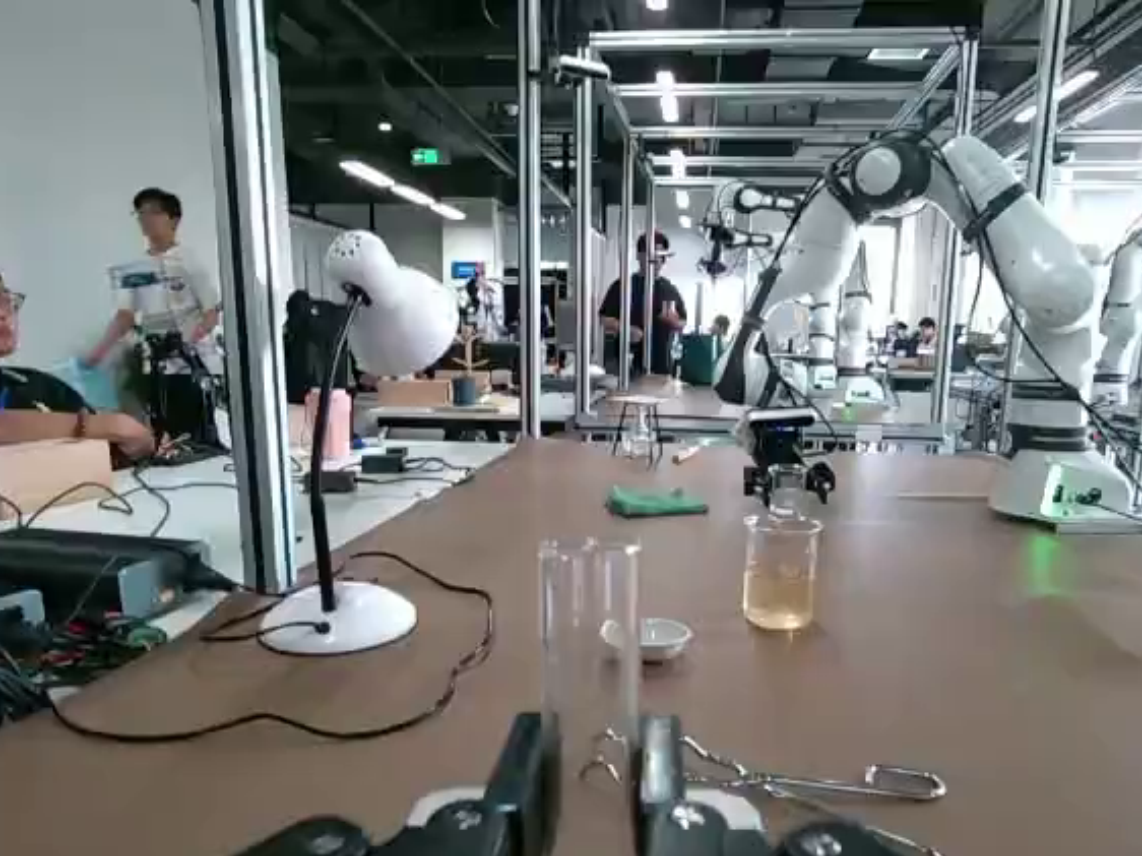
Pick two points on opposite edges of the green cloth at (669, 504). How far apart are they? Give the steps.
True size ~ 15.7 cm
Endpoints: (608, 501), (708, 507)
Size in the image = sqrt((708 - 608)**2 + (507 - 501)**2) = 100 px
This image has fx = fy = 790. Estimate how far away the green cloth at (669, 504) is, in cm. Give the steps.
Depth = focal length * true size / size in the image = 790 * 15.7 / 100 = 124.0 cm
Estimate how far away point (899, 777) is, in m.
0.504
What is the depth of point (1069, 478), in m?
1.185
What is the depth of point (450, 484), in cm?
145.2
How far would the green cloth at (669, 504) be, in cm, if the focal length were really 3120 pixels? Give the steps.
Depth = focal length * true size / size in the image = 3120 * 15.7 / 100 = 489.8 cm
